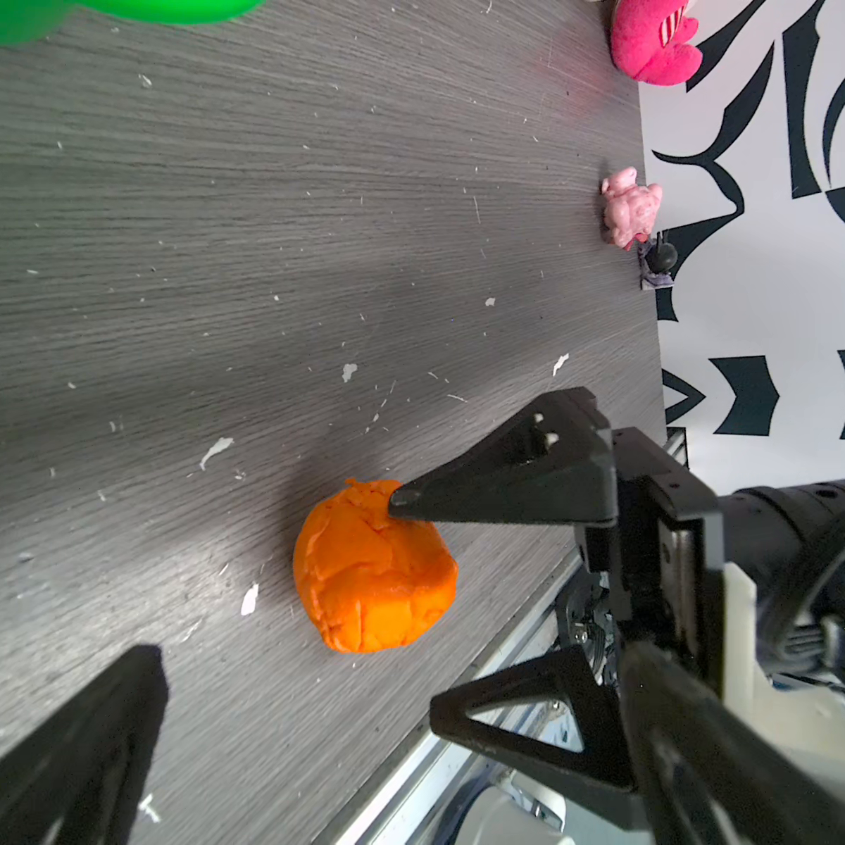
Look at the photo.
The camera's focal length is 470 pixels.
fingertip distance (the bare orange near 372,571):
7.5 centimeters
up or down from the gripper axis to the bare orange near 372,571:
down
